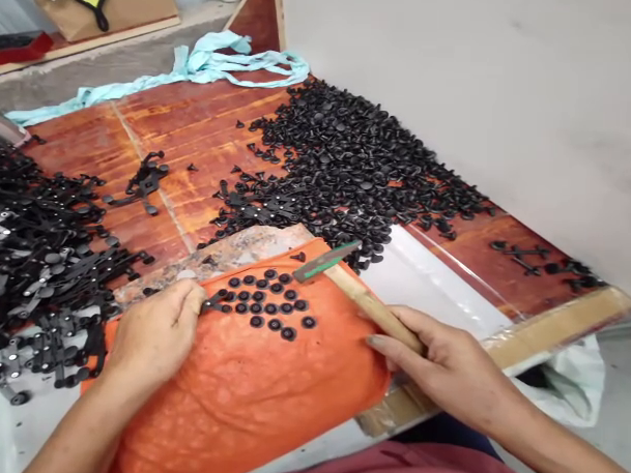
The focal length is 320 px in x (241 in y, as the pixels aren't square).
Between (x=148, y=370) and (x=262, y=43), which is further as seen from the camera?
(x=262, y=43)

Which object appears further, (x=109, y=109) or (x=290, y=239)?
(x=109, y=109)

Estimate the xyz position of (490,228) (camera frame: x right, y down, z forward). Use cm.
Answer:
(21.2, -1.8, 45.6)

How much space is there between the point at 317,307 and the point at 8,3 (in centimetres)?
83.4

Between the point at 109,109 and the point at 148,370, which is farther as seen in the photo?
the point at 109,109

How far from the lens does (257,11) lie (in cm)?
52.7

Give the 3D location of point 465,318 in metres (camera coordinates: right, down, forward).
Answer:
(0.151, 0.109, 0.396)

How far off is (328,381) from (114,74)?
74.6cm

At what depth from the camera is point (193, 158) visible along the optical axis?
19.54 inches

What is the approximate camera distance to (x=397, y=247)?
434 millimetres

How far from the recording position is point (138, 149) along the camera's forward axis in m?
0.50

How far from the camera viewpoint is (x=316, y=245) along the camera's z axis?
404 millimetres

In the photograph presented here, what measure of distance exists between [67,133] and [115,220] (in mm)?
308

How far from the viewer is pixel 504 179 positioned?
43.0 centimetres

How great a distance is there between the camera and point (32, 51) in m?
0.43

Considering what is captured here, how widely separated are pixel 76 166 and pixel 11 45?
0.29 metres

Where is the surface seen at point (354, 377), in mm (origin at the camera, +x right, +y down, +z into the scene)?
(32, 173, 350)

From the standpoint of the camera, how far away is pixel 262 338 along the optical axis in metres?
0.36

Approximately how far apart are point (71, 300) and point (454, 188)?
0.52 metres

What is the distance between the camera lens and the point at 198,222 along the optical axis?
1.455 feet

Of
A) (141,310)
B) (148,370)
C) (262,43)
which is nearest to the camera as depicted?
(148,370)

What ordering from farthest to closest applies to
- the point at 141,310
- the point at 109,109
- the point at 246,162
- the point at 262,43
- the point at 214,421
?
the point at 262,43, the point at 109,109, the point at 246,162, the point at 214,421, the point at 141,310

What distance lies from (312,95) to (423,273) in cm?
42.9
